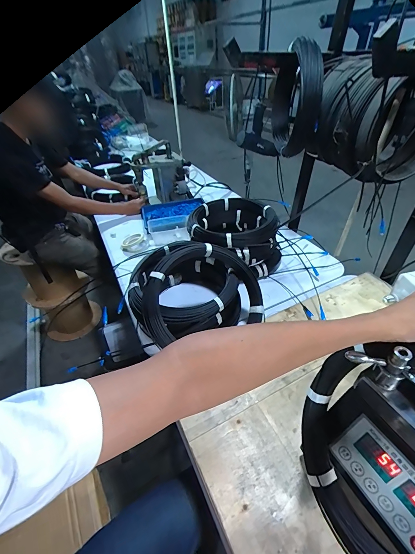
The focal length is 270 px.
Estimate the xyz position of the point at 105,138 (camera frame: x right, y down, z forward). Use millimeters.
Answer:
(-841, -1142, 2214)

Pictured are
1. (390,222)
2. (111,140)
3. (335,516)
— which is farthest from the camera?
(111,140)

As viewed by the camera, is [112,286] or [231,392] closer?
[231,392]

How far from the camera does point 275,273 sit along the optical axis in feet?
3.113

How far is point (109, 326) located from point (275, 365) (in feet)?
3.066

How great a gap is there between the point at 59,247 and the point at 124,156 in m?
1.158

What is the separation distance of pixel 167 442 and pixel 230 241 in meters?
0.974

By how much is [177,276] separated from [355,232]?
1058 mm

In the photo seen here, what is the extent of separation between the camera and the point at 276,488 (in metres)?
0.471

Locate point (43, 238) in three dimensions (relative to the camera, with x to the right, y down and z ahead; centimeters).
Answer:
(-79.3, -18.4, 129.5)

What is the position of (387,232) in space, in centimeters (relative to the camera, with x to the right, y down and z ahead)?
(89.0, -22.0, 132.3)

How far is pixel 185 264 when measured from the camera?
2.828ft

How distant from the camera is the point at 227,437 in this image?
536 millimetres

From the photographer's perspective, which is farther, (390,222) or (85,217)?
(85,217)

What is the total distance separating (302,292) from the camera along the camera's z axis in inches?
34.28

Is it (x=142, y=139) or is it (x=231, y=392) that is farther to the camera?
(x=142, y=139)

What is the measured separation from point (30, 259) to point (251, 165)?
190.5 cm

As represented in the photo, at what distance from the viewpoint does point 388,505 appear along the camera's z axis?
352 mm

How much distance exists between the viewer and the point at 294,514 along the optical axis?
0.444m

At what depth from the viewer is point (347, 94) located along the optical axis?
2.213 feet

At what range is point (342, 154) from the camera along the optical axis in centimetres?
74.8

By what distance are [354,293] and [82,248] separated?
1237 millimetres

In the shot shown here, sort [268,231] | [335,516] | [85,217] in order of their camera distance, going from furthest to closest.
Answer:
[85,217] > [268,231] > [335,516]
